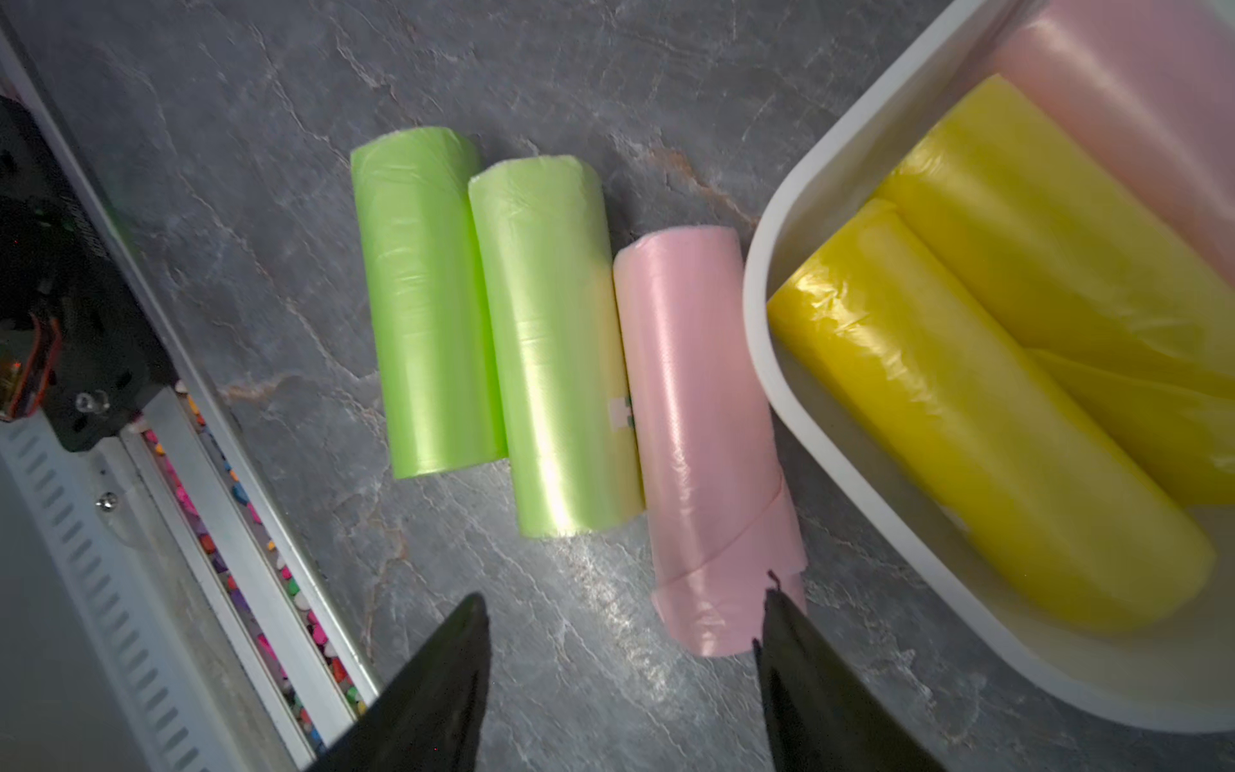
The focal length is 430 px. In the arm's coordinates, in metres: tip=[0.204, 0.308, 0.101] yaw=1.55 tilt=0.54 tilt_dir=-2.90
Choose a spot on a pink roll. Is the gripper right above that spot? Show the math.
Pink roll: at (722, 518)
Going straight down, the gripper lands at: (644, 551)
Offset right in the image ≈ 0.025 m
Offset up in the image ≈ 0.013 m
Image right, in the arm's axes = (cos(yaw), sin(yaw)) = (cos(1.55), sin(1.55)) = (0.021, 1.000)
Image up, in the arm's axes = (-sin(yaw), cos(yaw)) = (-1.000, 0.021)
Move = offset right × image right + offset up × image up = 0.025 × (0.021, 1.000) + 0.013 × (-1.000, 0.021) = (-0.012, 0.025) m
Target = tip + move = (0.204, 0.308) + (-0.012, 0.025) = (0.192, 0.333) m
Distance to move = √((-0.012)² + 0.025²) = 0.028 m
Lined up (within 0.02 m)? 0.028 ≥ 0.02, so no
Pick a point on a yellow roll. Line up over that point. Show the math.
Yellow roll: at (1070, 518)
Going straight down, the gripper lands at: (644, 551)
Offset right in the image ≈ 0.117 m
Offset up in the image ≈ 0.016 m
Image right, in the arm's axes = (cos(yaw), sin(yaw)) = (cos(1.55), sin(1.55)) = (0.021, 1.000)
Image up, in the arm's axes = (-sin(yaw), cos(yaw)) = (-1.000, 0.021)
Move = offset right × image right + offset up × image up = 0.117 × (0.021, 1.000) + 0.016 × (-1.000, 0.021) = (-0.014, 0.117) m
Target = tip + move = (0.204, 0.308) + (-0.014, 0.117) = (0.190, 0.425) m
Distance to move = √((-0.014)² + 0.117²) = 0.118 m
Lined up to begin with (within 0.02 m)? 0.118 ≥ 0.02, so no
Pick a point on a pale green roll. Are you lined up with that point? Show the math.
Pale green roll: at (538, 204)
Going straight down, the gripper lands at: (644, 551)
Offset right in the image ≈ -0.038 m
Offset up in the image ≈ 0.111 m
Image right, in the arm's axes = (cos(yaw), sin(yaw)) = (cos(1.55), sin(1.55)) = (0.021, 1.000)
Image up, in the arm's axes = (-sin(yaw), cos(yaw)) = (-1.000, 0.021)
Move = offset right × image right + offset up × image up = -0.038 × (0.021, 1.000) + 0.111 × (-1.000, 0.021) = (-0.112, -0.036) m
Target = tip + move = (0.204, 0.308) + (-0.112, -0.036) = (0.092, 0.272) m
Distance to move = √((-0.112)² + (-0.036)²) = 0.118 m
Lined up (within 0.02 m)? 0.118 ≥ 0.02, so no
